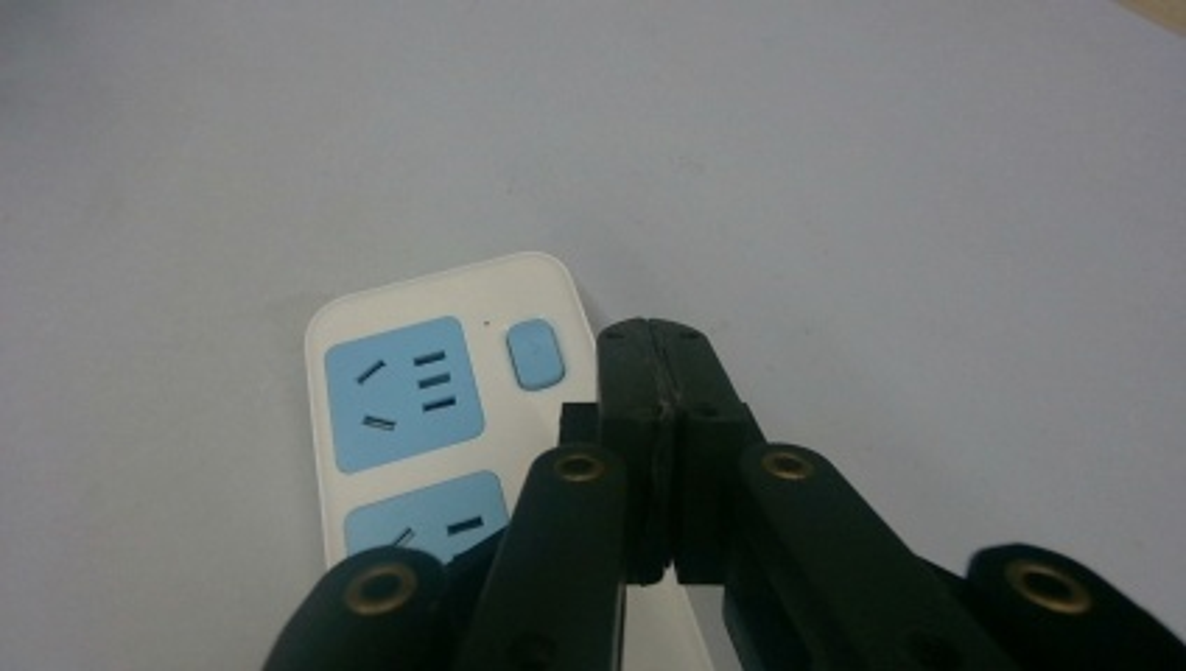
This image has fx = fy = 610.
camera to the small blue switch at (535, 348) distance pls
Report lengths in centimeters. 15 cm
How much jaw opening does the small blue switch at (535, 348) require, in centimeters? 1 cm
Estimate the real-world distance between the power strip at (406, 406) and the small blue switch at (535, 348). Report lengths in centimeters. 3 cm
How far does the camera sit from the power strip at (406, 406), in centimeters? 14 cm
